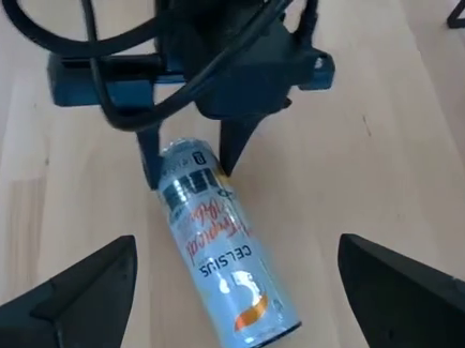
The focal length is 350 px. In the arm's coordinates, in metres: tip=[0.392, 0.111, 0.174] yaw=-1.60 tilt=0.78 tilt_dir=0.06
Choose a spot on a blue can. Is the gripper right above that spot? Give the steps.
Blue can: at (252, 312)
Going straight down, the gripper lands at: (239, 295)
Gap right in the picture ~ 0.006 m
Gap up in the picture ~ -0.010 m
Picture right, in the arm's axes = (cos(yaw), sin(yaw)) = (cos(-1.60), sin(-1.60)) = (-0.029, -1.000)
Picture up, in the arm's axes = (-sin(yaw), cos(yaw)) = (1.000, -0.029)
Move = gap right * picture right + gap up * picture up = 0.006 * (-0.029, -1.000) + (-0.010) * (1.000, -0.029) = (-0.010, -0.006) m
Target = tip + move = (0.392, 0.111) + (-0.010, -0.006) = (0.382, 0.105) m
Distance to move = sqrt((-0.010)**2 + (-0.006)**2) = 0.012 m
Lined up (within 0.02 m)? 0.012 < 0.02, so yes
